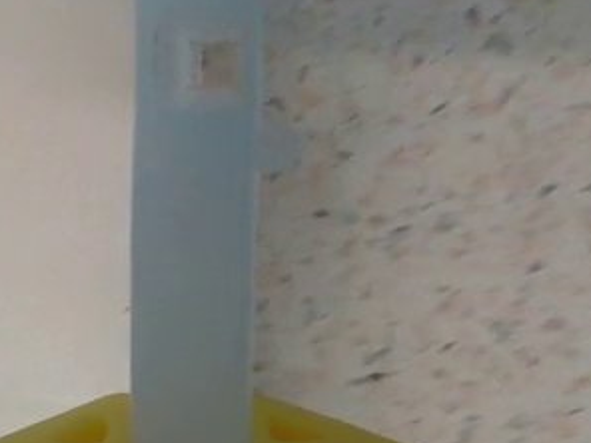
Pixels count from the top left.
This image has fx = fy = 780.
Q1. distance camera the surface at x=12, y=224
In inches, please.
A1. 6 inches

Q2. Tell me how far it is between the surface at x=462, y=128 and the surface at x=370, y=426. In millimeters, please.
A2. 62 millimeters

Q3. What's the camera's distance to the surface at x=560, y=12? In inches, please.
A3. 6 inches

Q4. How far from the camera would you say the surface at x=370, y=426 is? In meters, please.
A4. 0.17 meters

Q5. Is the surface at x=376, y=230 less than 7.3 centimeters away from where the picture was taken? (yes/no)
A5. no

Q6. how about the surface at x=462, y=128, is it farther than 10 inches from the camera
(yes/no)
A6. no

